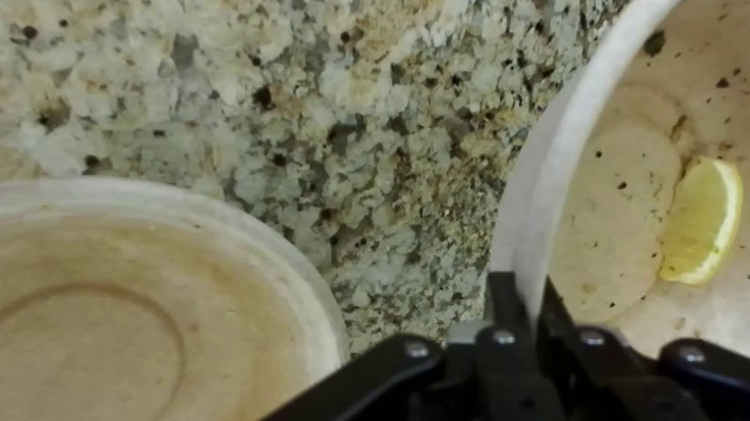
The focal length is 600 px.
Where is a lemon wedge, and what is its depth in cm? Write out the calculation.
Position in the image: (707, 201)
Endpoints: (687, 284), (718, 159)
Span in pixels = √((718 - 687)² + (284 - 159)²) = 129 px
Physical span ≈ 5.2 cm
Distance = focal length × physical span / span in pixels = 600 × 5.2 / 129 = 24.2 cm
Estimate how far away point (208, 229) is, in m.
0.213
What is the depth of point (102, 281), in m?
0.250
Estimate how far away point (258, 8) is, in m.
0.246
